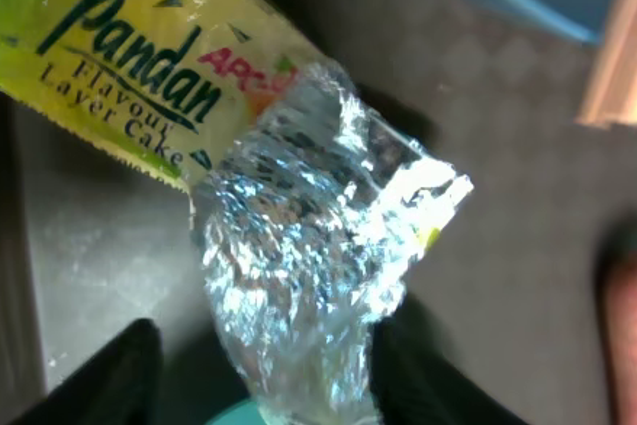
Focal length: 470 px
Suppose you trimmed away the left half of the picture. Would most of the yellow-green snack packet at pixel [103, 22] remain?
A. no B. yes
A
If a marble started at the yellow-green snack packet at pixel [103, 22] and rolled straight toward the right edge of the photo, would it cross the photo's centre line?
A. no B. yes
B
